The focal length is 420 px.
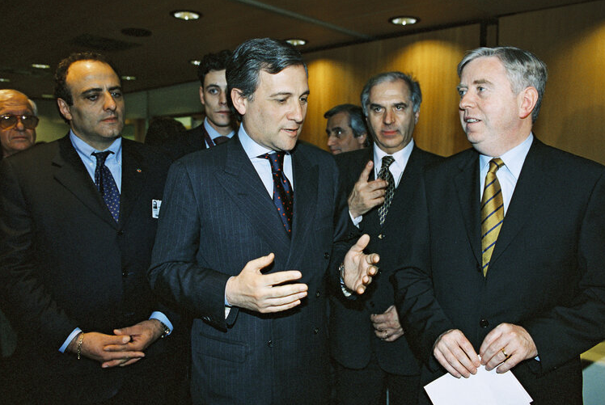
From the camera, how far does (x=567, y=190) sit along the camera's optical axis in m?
1.44

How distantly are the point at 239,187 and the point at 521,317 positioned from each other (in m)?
1.09

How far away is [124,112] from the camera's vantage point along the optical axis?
2.07 metres

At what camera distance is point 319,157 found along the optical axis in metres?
1.81

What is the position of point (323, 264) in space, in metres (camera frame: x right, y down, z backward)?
(0.08, 0.24, -1.63)

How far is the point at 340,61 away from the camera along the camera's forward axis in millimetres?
5956

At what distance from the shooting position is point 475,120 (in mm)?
1595

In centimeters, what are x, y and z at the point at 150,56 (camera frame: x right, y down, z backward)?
(-247, -236, -680)

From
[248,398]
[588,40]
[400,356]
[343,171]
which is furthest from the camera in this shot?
[588,40]

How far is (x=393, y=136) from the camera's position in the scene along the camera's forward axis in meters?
2.32

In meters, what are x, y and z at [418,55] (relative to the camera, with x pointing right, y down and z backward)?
(1.44, -1.82, -5.21)

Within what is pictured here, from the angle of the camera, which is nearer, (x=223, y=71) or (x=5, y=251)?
(x=5, y=251)

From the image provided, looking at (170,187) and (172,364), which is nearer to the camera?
(170,187)

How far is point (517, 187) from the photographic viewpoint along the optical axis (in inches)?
59.0

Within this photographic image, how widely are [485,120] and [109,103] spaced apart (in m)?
1.61

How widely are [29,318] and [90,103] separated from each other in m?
0.95

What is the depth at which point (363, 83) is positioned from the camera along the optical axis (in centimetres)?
570

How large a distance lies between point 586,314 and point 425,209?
638 mm

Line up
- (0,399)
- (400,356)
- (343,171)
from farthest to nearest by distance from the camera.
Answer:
(0,399)
(343,171)
(400,356)

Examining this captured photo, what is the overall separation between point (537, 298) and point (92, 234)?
174 cm

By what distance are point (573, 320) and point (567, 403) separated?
317 millimetres

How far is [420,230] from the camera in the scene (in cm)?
169
